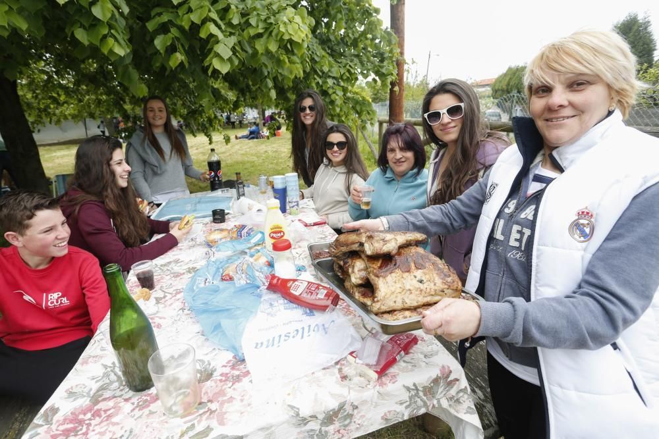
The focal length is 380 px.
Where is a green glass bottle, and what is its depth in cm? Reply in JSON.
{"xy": [129, 331], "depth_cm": 90.5}
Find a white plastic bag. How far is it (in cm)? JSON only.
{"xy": [294, 340], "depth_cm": 93.9}
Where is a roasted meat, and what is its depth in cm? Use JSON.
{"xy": [393, 272], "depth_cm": 88.9}
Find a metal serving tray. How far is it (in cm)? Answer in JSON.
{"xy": [357, 305], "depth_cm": 88.1}
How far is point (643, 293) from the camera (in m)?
0.738
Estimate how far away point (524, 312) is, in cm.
75.6
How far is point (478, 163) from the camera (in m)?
1.596
